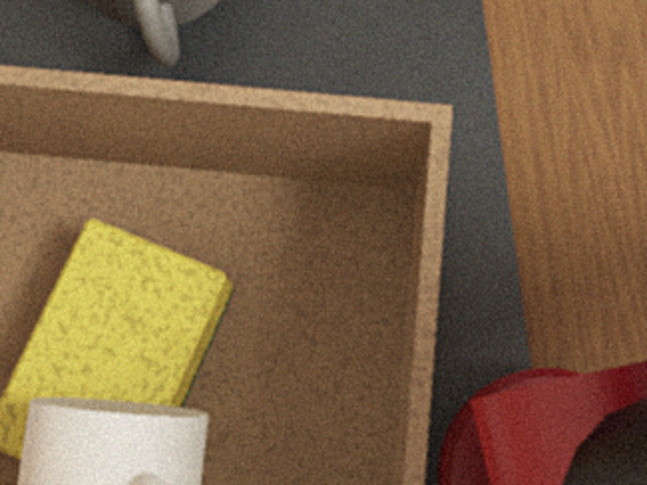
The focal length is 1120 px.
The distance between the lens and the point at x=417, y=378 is 388 mm.
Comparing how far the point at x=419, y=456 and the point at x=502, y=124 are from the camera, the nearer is the point at x=419, y=456.
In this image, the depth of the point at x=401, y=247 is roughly 514 mm.
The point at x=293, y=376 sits 506 mm from the camera.
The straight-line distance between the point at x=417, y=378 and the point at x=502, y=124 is 181 mm.
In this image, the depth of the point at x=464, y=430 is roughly 468 mm.
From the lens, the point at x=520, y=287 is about 514 mm away.
